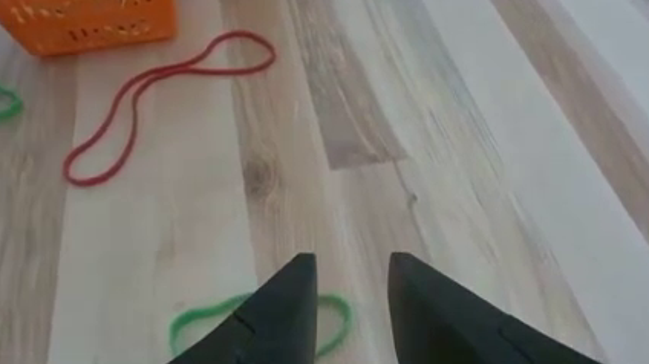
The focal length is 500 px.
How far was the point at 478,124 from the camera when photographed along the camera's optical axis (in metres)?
0.268

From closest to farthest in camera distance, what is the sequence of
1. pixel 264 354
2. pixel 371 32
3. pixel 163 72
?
pixel 264 354 < pixel 163 72 < pixel 371 32

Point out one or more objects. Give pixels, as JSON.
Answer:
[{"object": "small green band", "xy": [332, 320]}]

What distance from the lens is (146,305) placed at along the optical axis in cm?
20.9

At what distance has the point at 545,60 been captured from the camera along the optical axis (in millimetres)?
298

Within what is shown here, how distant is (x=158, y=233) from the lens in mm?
229

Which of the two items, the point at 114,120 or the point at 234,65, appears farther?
the point at 234,65

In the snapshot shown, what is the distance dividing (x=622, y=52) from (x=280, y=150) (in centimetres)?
21.5

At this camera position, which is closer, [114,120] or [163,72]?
[114,120]

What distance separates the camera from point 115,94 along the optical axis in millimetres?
281

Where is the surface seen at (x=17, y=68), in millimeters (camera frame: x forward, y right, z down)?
(293, -186, -69)

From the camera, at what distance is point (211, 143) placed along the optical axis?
26.0cm

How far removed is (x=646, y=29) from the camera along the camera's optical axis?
0.315 meters

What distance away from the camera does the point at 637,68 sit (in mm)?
295

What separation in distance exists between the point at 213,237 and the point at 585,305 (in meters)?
0.164

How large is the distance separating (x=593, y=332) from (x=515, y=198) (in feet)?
0.223

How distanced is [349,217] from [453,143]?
7.2 centimetres

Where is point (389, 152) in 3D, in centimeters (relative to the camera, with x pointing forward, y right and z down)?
(25.8, 3.3, -1.5)
